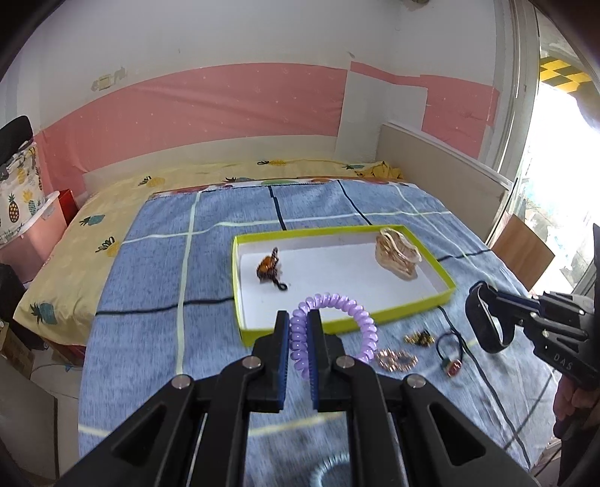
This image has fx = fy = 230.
Nearer to camera: the bed seen at (x=150, y=270), or pixel (x=277, y=350)?
pixel (x=277, y=350)
Nearer to camera: the brown hair clip seen at (x=268, y=266), or pixel (x=115, y=239)?
the brown hair clip seen at (x=268, y=266)
Nearer to camera: pixel (x=331, y=237), or pixel (x=276, y=87)?
pixel (x=331, y=237)
Nearer to camera: pixel (x=389, y=283), or pixel (x=238, y=202)?
pixel (x=389, y=283)
is the camera less than 20 cm away from pixel (x=129, y=237)
no
